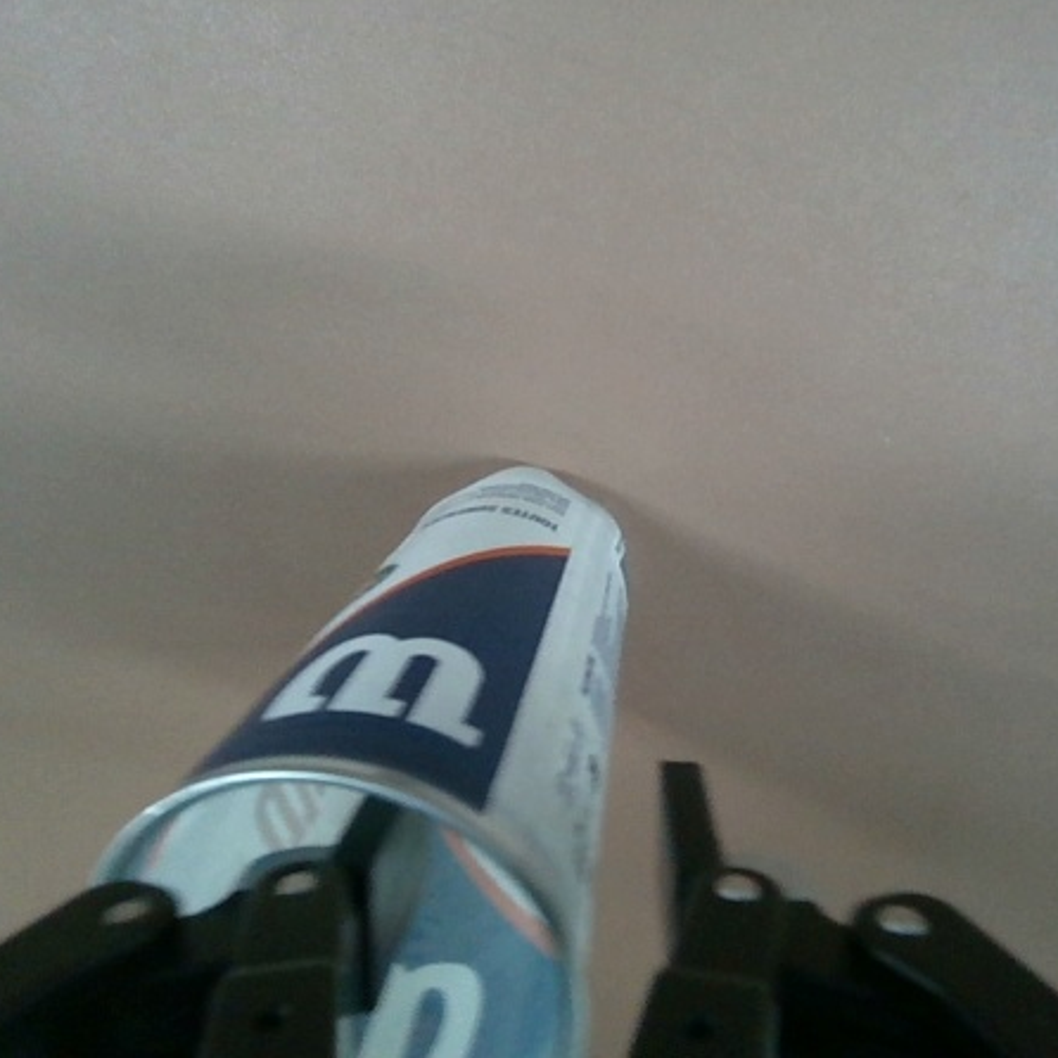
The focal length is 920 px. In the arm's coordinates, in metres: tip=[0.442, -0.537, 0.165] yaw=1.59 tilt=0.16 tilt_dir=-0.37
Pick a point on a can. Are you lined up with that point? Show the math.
Can: pixel (451, 696)
Spot straight below the gripper: (540, 846)
Gap right in the image ≈ -0.013 m
Gap up in the image ≈ 0.031 m
Image right, in the arm's axes = (cos(yaw), sin(yaw)) = (cos(1.59), sin(1.59)) = (-0.019, 1.000)
Image up, in the arm's axes = (-sin(yaw), cos(yaw)) = (-1.000, -0.019)
Move = gap right × image right + gap up × image up = -0.013 × (-0.019, 1.000) + 0.031 × (-1.000, -0.019) = (-0.031, -0.014) m
Goal = tip + move = (0.442, -0.537) + (-0.031, -0.014) = (0.411, -0.551) m
Distance to move = √((-0.031)² + (-0.014)²) = 0.034 m
Lined up (within 0.02 m)? 0.034 ≥ 0.02, so no
